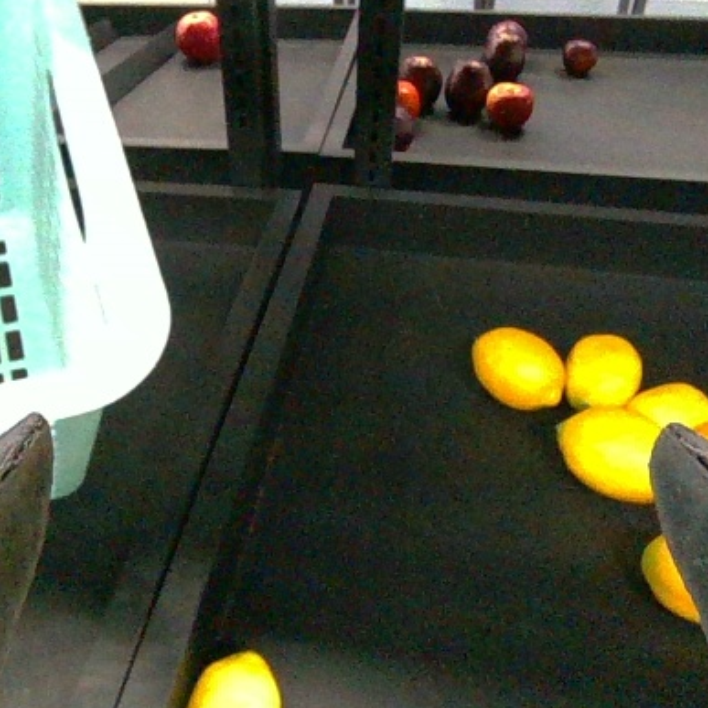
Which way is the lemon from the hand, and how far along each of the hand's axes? It's 42 millimetres to the left, 348 millimetres down and 173 millimetres forward.
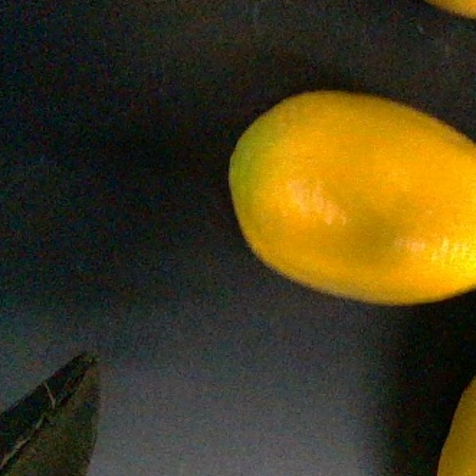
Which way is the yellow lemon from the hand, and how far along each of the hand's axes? It's 12 millimetres to the right, 11 millimetres up and 52 millimetres forward.
